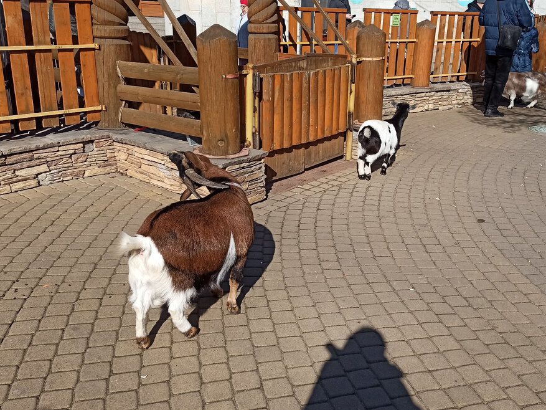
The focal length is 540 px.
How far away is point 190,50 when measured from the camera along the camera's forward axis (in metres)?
6.31

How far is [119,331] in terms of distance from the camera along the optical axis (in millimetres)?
4011

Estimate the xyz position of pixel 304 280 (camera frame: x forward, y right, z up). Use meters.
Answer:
(4.78, 0.29, -0.68)

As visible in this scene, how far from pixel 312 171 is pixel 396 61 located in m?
5.06

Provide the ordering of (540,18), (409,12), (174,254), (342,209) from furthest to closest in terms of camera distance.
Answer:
(540,18) → (409,12) → (342,209) → (174,254)

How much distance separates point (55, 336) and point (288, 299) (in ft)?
5.77

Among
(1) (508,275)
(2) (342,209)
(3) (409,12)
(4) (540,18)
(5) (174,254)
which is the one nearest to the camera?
(5) (174,254)

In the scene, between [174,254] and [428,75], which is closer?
[174,254]

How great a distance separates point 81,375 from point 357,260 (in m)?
2.68

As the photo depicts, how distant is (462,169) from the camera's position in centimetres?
807

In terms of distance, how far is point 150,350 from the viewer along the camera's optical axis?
12.5ft

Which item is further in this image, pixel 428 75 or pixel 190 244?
pixel 428 75

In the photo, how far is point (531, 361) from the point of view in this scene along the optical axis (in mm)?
3707

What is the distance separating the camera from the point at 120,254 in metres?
3.23

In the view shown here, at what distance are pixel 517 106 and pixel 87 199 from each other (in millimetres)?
10829

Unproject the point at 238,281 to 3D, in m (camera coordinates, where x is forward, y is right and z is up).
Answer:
(4.13, -0.26, -0.58)

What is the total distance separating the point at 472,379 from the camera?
139 inches

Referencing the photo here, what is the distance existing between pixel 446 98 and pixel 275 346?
32.6ft

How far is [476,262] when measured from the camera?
5187 mm

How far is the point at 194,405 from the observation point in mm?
3281

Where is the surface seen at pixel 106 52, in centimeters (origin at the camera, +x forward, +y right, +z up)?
(716, -215, 199)

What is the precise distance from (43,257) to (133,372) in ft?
6.53

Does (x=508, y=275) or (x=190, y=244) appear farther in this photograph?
(x=508, y=275)
